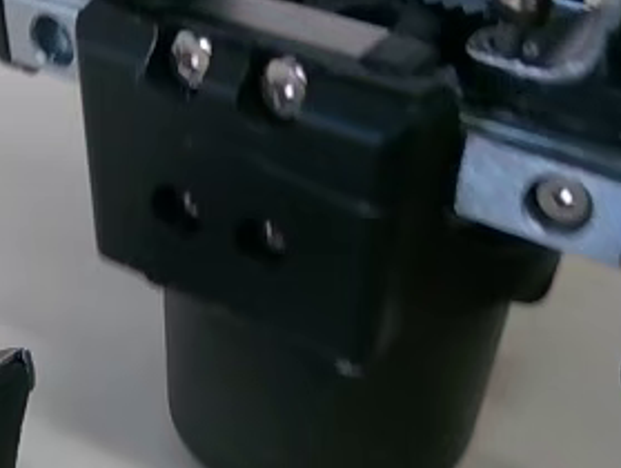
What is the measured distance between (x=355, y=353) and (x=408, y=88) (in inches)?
1.00

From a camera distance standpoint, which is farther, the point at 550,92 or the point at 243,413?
the point at 243,413

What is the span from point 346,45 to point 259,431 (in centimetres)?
5.2

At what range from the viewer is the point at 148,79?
0.266 feet

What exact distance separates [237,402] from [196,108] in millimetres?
43

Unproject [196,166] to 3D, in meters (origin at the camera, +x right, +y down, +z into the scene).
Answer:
(-0.011, -0.006, 0.082)

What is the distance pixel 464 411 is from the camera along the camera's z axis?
0.115 metres

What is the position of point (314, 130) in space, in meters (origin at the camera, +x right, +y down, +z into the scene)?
(0.000, -0.008, 0.074)

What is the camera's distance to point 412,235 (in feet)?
0.260

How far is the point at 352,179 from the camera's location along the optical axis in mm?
74

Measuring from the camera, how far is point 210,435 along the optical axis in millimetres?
115

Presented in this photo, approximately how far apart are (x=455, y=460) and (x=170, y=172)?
0.064 metres

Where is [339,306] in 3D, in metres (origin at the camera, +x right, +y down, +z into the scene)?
(0.003, 0.007, 0.081)

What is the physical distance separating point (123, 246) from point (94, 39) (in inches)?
0.84

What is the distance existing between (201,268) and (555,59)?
38 millimetres

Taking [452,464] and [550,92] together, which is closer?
[550,92]

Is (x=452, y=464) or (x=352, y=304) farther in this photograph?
(x=452, y=464)

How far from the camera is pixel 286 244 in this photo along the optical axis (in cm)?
8.1

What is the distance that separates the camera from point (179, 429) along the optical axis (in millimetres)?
124

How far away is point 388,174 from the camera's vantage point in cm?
7.3

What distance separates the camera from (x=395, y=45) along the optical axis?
0.078 meters
